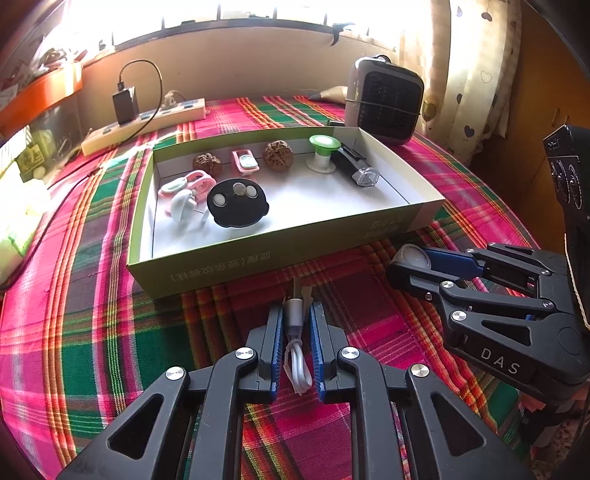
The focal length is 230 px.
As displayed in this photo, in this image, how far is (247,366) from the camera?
0.072 metres

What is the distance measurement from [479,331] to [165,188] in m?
0.211

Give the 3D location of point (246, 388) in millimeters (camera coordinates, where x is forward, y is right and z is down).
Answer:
(65, -16, 46)

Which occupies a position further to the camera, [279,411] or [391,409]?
[279,411]

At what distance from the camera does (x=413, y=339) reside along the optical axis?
123mm

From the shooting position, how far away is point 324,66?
0.466 meters

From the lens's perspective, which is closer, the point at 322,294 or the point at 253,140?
the point at 322,294

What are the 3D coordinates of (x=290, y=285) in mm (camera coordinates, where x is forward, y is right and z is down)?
(133, -3, 20)

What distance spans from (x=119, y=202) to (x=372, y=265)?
0.243 meters

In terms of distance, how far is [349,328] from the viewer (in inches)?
4.96

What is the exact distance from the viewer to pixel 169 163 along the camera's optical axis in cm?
19.1

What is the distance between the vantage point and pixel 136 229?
0.379 feet

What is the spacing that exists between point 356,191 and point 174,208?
0.531 feet

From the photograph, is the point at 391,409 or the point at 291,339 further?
the point at 291,339

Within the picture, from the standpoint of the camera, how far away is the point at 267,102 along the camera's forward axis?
1.368 feet

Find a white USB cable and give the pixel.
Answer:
[295, 343]

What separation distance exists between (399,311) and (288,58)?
61.5 cm

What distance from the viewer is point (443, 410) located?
0.153 ft
